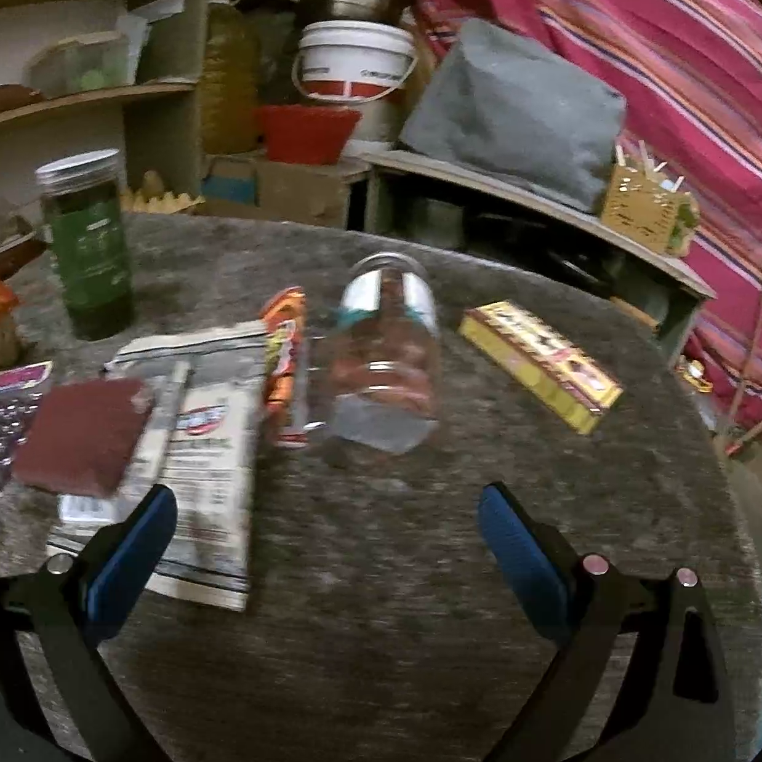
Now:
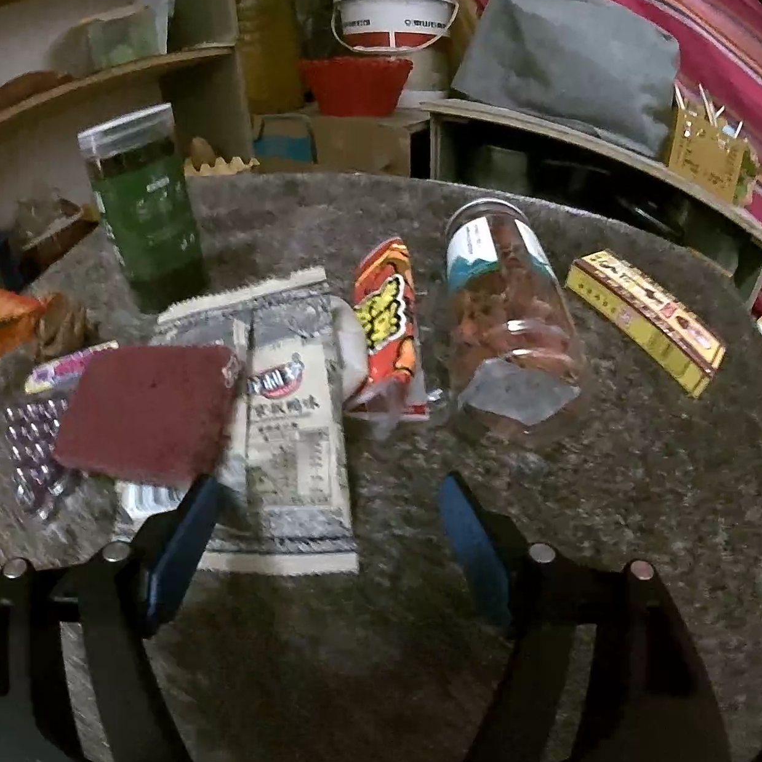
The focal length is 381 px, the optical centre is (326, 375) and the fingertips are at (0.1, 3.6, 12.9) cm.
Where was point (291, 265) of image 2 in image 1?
[209, 306]
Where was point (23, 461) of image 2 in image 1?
out of view
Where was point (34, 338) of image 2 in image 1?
out of view
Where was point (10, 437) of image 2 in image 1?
out of view
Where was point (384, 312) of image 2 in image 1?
[274, 352]
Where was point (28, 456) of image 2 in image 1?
out of view
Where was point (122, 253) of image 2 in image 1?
[64, 281]
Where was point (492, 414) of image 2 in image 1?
[358, 444]
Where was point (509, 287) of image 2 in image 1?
[387, 333]
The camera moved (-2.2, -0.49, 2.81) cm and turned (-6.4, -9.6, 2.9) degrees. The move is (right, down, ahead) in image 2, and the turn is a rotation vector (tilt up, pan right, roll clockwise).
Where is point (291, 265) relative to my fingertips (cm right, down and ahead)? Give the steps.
In image 1: (209, 306)
Lens distortion: too large to triangulate
Depth ≈ 25.4 cm
Right of the camera ≈ -2.4 cm
Down from the camera ≈ -7.5 cm
From the fingertips = (right, down, depth) − fingertips = (-2.4, -7.5, 25.4) − (0.1, 3.6, 12.9) = (-2.5, -11.1, 12.5) cm
Is that point where the fingertips would close? no
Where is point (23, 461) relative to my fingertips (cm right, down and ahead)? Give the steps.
In image 1: out of view, so can't triangulate
Depth ≈ 14.5 cm
Right of the camera ≈ -15.5 cm
Down from the camera ≈ 4.4 cm
From the fingertips = (right, down, depth) − fingertips = (-15.5, 4.4, 14.5) − (0.1, 3.6, 12.9) = (-15.6, 0.8, 1.6) cm
Is that point where the fingertips would close? no
